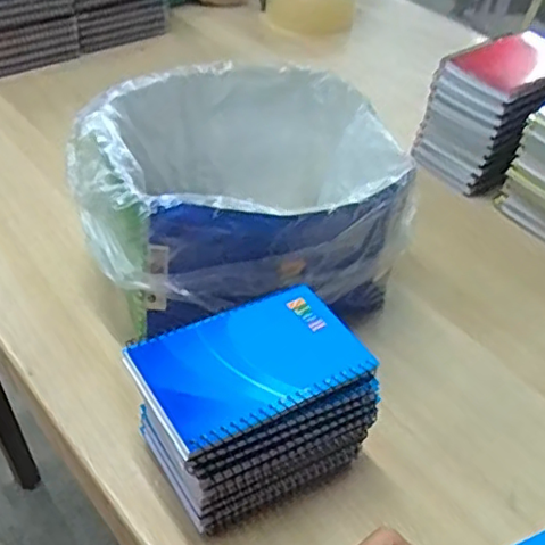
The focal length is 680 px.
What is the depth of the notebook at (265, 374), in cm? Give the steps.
Endpoints: (154, 411), (336, 316)
Actual span ~ 12.4 cm
Span in the image = sqrt((336 - 154)**2 + (411 - 316)**2) = 205 px
Depth = focal length * actual span / span in the image = 680 * 12.4 / 205 = 41.1 cm
